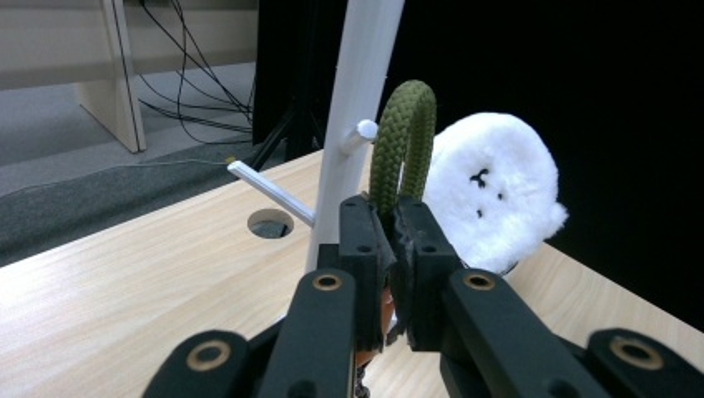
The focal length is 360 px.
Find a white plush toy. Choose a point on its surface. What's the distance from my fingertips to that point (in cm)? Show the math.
Where the fingertips would meet: pixel (382, 222), depth ≈ 11.4 cm
White plush toy: pixel (490, 198), depth ≈ 30.1 cm
Ahead = object depth - fingertip depth = 30.1 - 11.4 = 18.7 cm
Right of the fingertips ≈ 10.6 cm
Down from the fingertips ≈ -0.8 cm
Straight-line distance = sqrt(ahead^2 + right^2 + down^2) = sqrt(18.7^2 + 10.6^2 + (-0.8)^2) = 21.5 cm
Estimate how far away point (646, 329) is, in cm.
36.6
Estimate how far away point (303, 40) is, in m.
1.276
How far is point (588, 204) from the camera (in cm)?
77.0
